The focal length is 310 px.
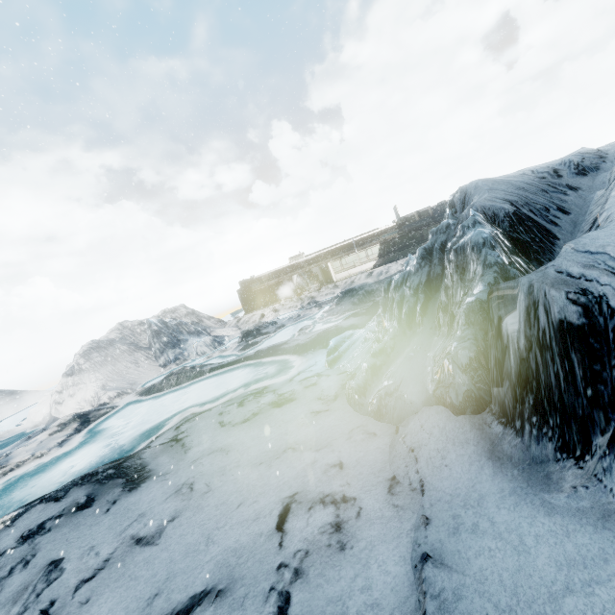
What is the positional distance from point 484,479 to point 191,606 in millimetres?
5110

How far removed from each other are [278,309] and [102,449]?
25.2 metres

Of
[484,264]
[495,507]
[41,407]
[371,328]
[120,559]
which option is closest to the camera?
[495,507]

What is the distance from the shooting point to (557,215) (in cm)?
786

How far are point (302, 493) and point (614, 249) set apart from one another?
6733 millimetres

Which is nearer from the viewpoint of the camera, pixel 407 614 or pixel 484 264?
pixel 407 614

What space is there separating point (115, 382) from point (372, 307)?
22865mm

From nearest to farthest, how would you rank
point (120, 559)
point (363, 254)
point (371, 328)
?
point (120, 559) → point (371, 328) → point (363, 254)

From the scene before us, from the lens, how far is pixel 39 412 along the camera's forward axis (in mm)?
27375

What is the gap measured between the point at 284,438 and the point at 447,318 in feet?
18.9

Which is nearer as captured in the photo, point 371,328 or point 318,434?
point 318,434

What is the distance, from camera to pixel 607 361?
3652 millimetres

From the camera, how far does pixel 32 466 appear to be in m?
16.3

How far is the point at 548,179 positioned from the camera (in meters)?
9.27

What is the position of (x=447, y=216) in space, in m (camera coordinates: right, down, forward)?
(4.77, -3.10, 10.49)

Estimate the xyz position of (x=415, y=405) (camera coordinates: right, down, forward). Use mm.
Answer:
(2579, 2327, 7336)

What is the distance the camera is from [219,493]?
7.72 metres

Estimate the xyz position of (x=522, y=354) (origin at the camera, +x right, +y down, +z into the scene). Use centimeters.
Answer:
(329, 71, 471)

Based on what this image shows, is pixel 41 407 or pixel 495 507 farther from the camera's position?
pixel 41 407

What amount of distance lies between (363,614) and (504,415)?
3.68 metres

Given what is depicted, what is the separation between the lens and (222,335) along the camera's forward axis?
36.6m

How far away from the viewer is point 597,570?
305 centimetres

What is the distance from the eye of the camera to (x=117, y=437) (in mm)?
16438
